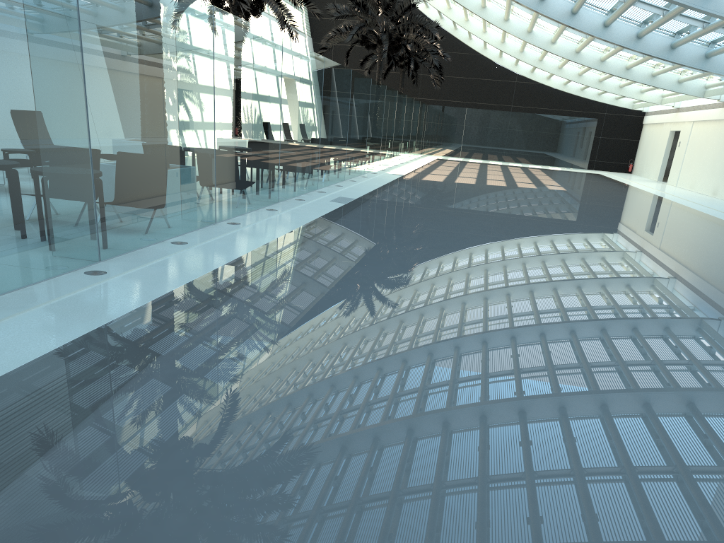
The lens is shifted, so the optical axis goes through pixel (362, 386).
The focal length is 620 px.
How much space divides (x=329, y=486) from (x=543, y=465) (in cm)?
112

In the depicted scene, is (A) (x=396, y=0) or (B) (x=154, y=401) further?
(A) (x=396, y=0)

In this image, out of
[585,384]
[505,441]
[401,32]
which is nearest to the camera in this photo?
[505,441]

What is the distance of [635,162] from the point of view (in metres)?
34.7

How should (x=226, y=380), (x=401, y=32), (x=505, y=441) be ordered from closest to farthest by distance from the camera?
(x=505, y=441) → (x=226, y=380) → (x=401, y=32)

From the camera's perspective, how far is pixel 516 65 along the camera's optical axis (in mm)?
33662

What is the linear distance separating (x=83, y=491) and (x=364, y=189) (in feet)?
44.3

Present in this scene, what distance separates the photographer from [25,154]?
488cm

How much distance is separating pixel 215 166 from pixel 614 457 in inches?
274

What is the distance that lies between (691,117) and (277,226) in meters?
24.3

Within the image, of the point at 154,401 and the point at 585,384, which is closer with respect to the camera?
the point at 154,401

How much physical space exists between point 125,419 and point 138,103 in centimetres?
450

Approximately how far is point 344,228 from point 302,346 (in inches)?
213

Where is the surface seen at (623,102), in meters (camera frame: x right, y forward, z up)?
(14.19, 33.40, 15.35)

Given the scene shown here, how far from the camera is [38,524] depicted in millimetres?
2376

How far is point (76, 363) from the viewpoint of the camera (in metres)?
3.84

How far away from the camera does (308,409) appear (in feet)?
11.5

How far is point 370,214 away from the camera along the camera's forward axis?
438 inches

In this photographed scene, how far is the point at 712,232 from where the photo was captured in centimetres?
1287

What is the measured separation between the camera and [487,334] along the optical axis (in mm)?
5078

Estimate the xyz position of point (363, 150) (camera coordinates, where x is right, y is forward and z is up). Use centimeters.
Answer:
(3, 1824, 698)

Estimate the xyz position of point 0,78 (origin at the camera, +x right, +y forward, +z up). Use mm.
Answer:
(-2651, 4519, 2253)

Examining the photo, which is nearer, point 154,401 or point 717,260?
point 154,401
